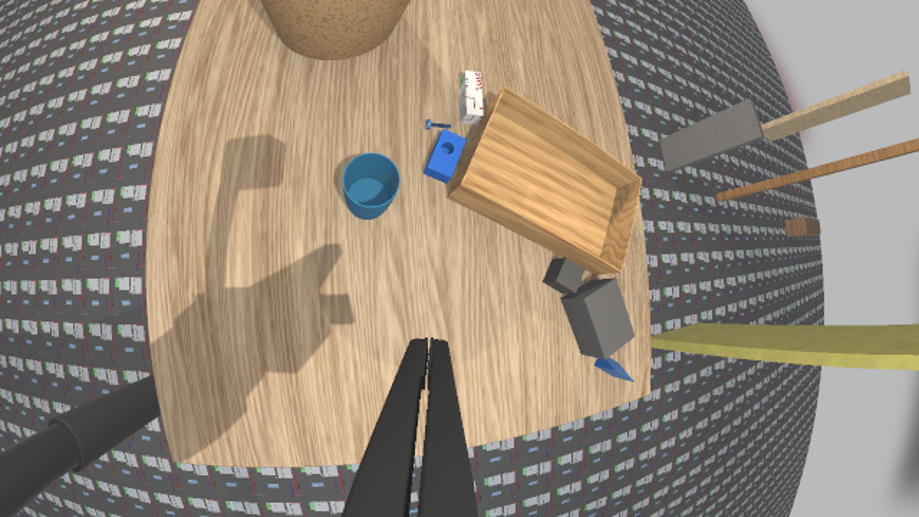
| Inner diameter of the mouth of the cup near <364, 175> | 0.057 meters |
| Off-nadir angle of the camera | 18° |
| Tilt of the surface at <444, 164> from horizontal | 1° |
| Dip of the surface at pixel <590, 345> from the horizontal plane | 90° |
